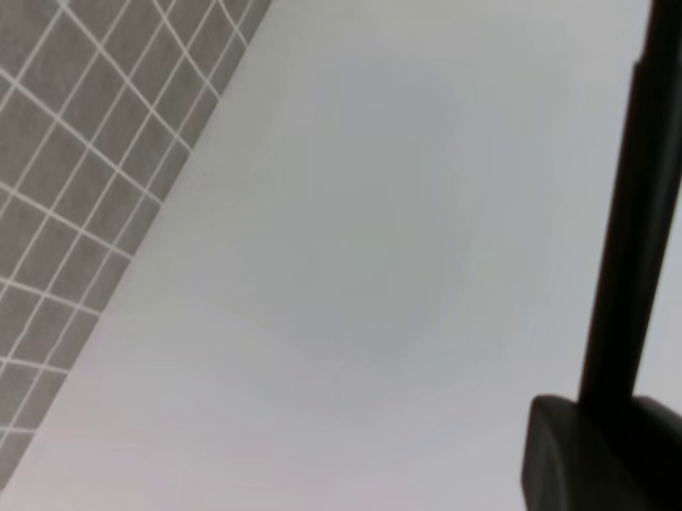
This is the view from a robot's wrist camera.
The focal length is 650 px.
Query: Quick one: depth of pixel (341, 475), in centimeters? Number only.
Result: 56.7
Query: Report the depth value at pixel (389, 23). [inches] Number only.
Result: 25.8
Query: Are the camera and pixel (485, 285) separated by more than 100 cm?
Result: no
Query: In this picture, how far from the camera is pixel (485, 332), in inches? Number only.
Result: 22.5
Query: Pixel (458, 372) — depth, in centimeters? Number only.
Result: 56.8
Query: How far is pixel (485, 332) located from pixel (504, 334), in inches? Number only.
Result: 0.6
